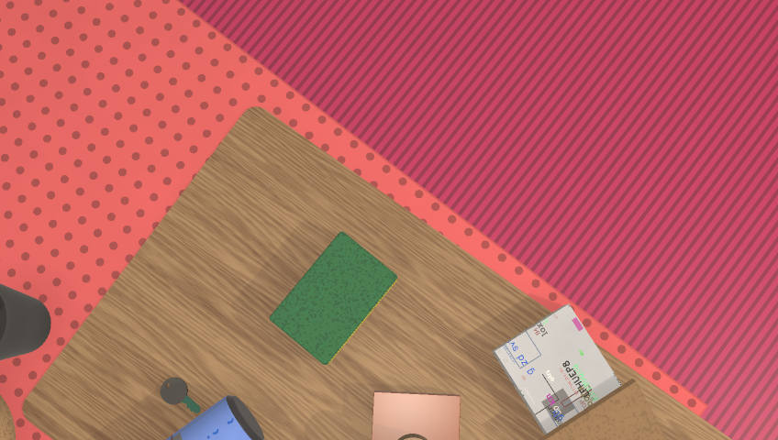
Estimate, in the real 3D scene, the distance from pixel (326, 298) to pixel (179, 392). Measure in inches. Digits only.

6.2

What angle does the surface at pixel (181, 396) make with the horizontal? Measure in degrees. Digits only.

3

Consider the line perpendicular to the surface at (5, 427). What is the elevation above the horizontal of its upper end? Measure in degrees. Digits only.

7

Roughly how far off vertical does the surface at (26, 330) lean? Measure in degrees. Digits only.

6

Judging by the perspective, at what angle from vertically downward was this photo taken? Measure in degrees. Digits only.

8

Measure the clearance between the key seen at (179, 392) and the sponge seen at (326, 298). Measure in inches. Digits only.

3.8

